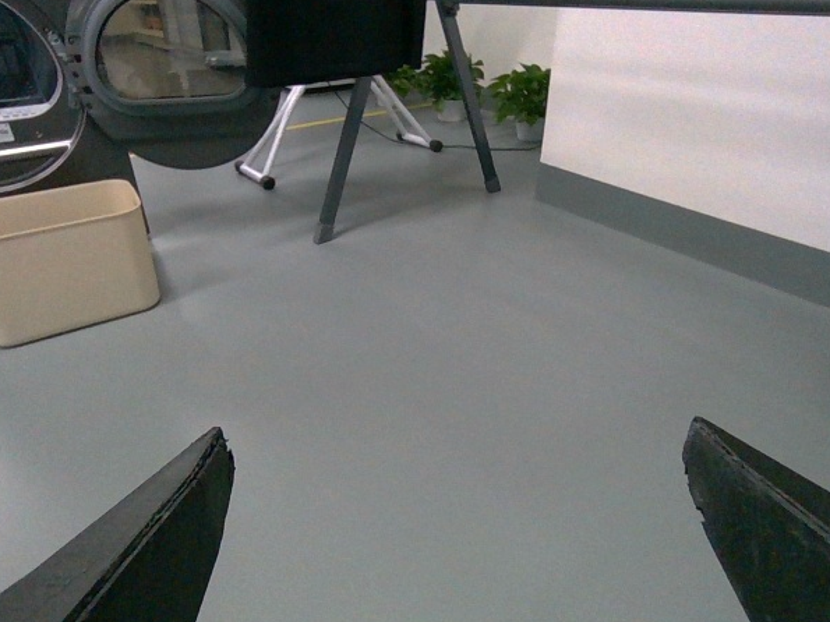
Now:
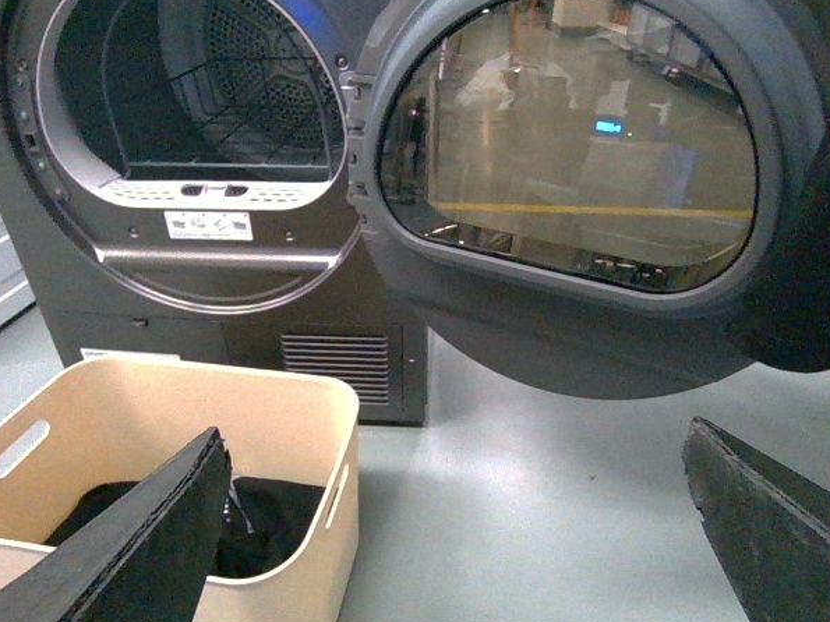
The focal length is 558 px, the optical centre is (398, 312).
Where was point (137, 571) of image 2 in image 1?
on the gripper
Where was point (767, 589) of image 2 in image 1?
on the gripper
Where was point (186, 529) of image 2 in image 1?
on the gripper
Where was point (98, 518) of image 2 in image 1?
on the gripper
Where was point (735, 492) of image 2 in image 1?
on the gripper
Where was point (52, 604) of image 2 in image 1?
on the gripper
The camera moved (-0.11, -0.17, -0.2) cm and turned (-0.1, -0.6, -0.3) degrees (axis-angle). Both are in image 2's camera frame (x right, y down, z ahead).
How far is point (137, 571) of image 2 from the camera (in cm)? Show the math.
Match in image 1: it moves with the camera, so can't triangulate
Depth ≈ 7.1 cm
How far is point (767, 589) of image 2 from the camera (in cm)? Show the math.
Match in image 1: it moves with the camera, so can't triangulate
Depth ≈ 8.0 cm
